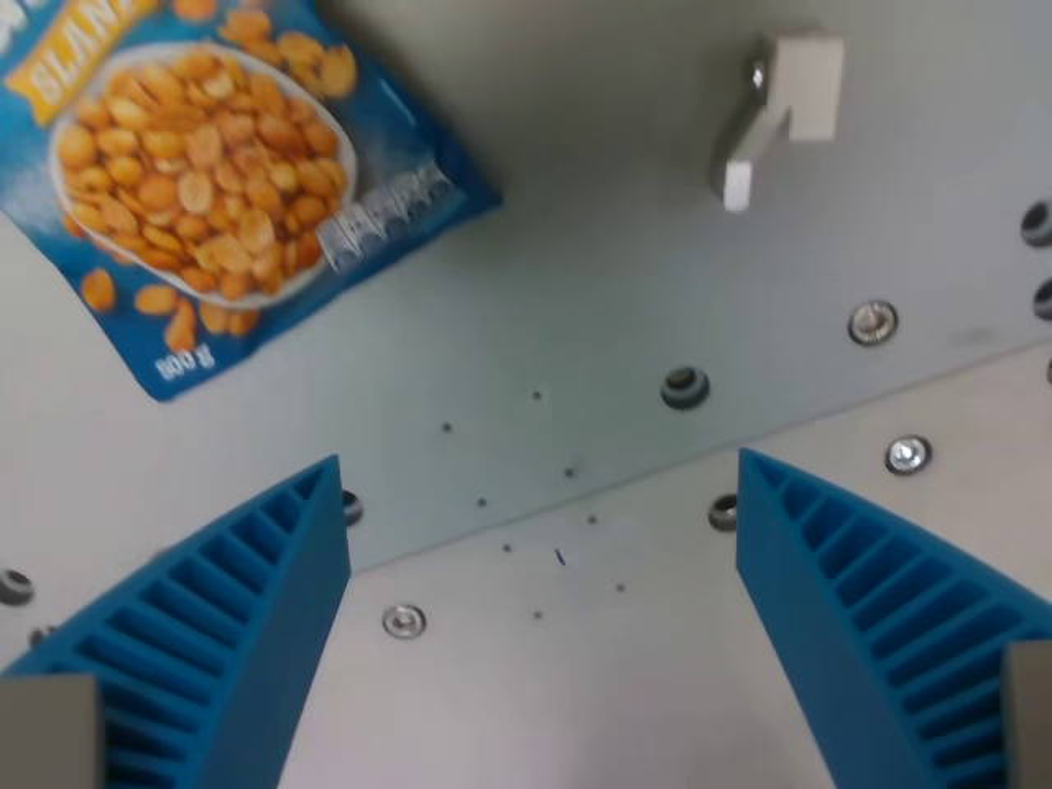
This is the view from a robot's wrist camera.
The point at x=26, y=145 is 2.4 centimetres above the table.
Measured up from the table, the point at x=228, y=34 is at 3.4 centimetres.
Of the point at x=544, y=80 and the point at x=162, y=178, the point at x=544, y=80 is lower.
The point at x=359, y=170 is 2.3 centimetres above the table.
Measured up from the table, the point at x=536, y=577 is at 0.0 centimetres.
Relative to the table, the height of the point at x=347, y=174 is 2.4 centimetres.
